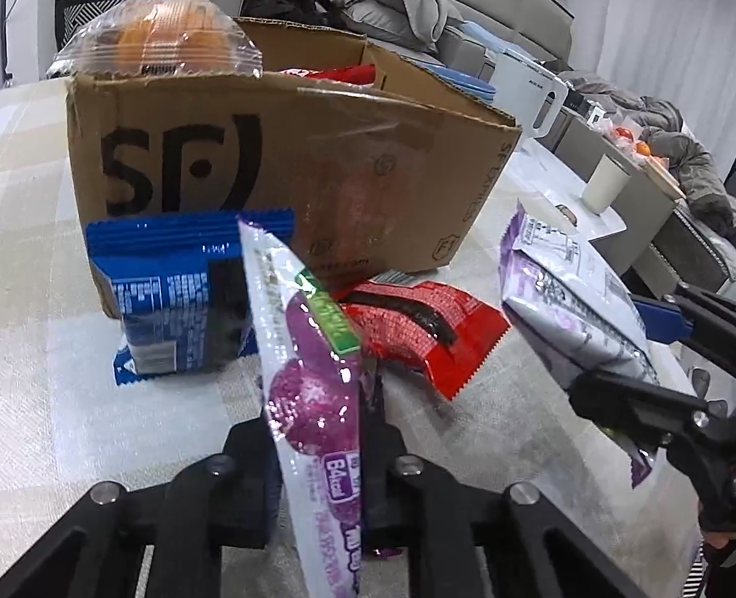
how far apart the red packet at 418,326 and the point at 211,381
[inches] 4.5
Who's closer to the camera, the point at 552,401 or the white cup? point at 552,401
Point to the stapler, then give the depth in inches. Not found
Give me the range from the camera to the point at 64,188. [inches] 9.1
